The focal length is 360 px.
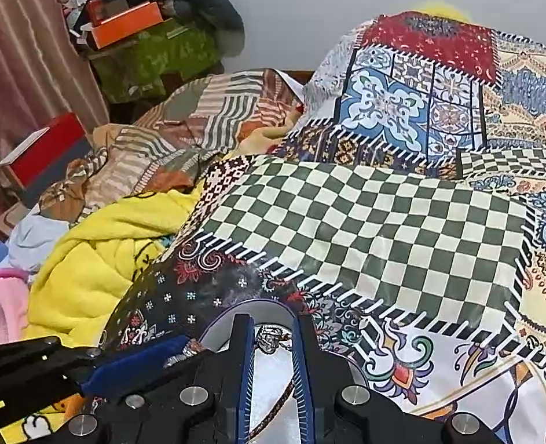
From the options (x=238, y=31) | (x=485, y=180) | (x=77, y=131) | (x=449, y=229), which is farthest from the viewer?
(x=238, y=31)

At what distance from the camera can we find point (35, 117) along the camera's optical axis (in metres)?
1.34

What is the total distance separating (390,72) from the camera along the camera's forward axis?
476 millimetres

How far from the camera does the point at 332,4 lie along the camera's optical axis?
1212 millimetres

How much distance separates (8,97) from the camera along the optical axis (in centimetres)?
119.9

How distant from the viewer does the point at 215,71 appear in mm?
1616

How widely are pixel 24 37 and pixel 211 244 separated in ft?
5.34

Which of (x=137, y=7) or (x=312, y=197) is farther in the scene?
(x=137, y=7)

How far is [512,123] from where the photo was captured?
401mm

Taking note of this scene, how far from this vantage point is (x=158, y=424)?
64 millimetres

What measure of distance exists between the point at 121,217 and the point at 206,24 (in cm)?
134.1

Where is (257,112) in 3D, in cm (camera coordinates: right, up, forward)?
(-3.7, 27.2, 86.5)

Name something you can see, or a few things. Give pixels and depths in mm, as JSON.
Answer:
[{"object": "box", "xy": [220, 325], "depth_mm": 197}]

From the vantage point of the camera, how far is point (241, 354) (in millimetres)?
93

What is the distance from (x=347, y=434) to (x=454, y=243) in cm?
18.0

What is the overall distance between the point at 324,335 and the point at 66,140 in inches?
40.58

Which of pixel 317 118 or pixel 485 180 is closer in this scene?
pixel 485 180

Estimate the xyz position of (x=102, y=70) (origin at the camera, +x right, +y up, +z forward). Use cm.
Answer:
(-75.1, 68.3, 136.5)
